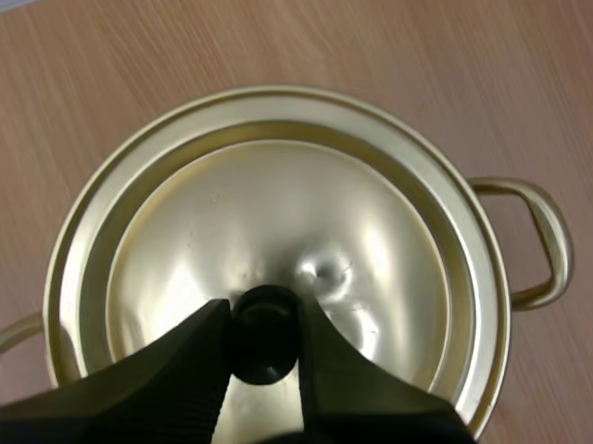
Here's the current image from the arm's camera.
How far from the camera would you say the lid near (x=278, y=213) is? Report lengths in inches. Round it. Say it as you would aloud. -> Six inches
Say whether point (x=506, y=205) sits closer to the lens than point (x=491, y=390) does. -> Nope
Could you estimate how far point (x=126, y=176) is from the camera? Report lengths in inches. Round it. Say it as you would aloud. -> Six inches
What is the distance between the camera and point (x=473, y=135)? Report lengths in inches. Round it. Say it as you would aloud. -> Nine inches
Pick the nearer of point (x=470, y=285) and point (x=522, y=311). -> Point (x=470, y=285)
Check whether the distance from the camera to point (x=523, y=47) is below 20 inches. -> Yep
